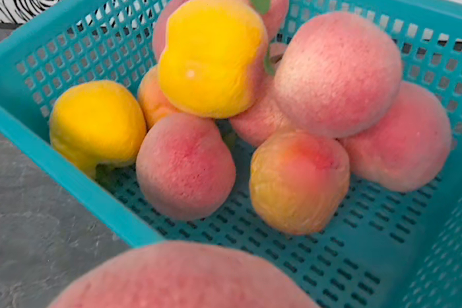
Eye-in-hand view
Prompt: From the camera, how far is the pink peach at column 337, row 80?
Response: I'd say 24.8 cm.

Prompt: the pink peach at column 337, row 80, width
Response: Around 6.5 cm, I'd say.

